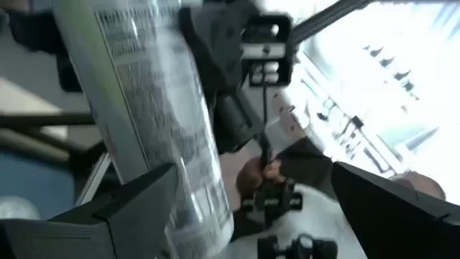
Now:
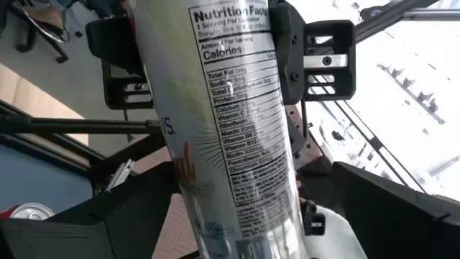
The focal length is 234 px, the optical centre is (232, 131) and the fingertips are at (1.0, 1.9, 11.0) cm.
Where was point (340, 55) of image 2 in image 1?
[278, 46]
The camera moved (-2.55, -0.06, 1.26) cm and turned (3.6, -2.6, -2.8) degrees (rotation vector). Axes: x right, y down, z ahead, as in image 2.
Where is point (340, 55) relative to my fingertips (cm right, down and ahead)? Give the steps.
In image 1: (278, 46)
Lens distortion: small
Corrected for the turn = (278, 46) rotated by (-3.6, 2.6, 2.8) degrees = (292, 64)
Parallax in x = 292 - 340 = -48 px
Pixels from centre = 292 - 232 = 60 px
Depth = (focal length * move right - pixels from centre * move ahead) / parallax = (234 * (-2.55) - 60 * 1.26) / (-48) = (-596.7 - 75.6) / (-48) = -672.3 / (-48) = 14.0 cm
Right of the camera = (x - centre x) * depth / focal length = (340 - 232) * 14.0 / 234 = 6.5 cm
Down from the camera = (y - centre y) * depth / focal length = (55 - 131) * 14.0 / 234 = -4.5 cm
From the fingertips = (right, down, depth) - fingertips = (6.5, -4.5, 14.0) - (1.0, 1.9, 11.0) = (5.5, -6.4, 3.0) cm
Between the fingers? no
